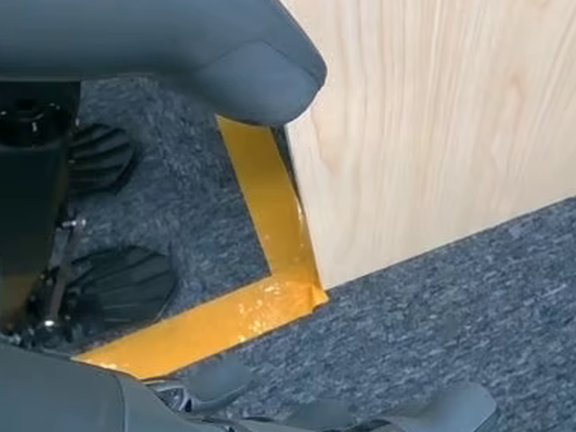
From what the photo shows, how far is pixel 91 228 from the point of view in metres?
0.886

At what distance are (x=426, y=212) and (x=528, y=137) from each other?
0.132 meters

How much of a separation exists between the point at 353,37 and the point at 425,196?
28.5cm

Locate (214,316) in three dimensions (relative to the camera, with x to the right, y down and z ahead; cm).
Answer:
(-8.7, 12.1, 82.0)

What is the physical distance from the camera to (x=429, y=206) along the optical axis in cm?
70.2

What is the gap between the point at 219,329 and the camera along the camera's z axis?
2.665 ft

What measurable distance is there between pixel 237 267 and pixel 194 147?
0.610 ft

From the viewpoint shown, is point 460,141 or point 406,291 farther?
point 406,291

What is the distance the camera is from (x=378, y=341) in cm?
78.8

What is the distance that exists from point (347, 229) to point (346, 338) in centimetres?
17.3

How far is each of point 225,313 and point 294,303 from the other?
0.085 m

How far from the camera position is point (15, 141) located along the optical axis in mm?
457

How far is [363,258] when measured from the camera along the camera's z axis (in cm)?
76.6

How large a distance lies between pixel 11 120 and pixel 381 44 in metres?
0.240

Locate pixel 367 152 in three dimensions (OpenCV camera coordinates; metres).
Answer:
(0.065, -0.052, 0.551)

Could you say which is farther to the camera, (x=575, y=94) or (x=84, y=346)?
(x=84, y=346)

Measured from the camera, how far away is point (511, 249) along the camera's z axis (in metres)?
0.818

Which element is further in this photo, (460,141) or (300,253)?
(300,253)

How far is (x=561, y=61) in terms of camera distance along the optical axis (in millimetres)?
529

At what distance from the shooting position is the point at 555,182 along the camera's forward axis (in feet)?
2.513

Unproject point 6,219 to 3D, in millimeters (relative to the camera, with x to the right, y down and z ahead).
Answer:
(-218, 3, 539)
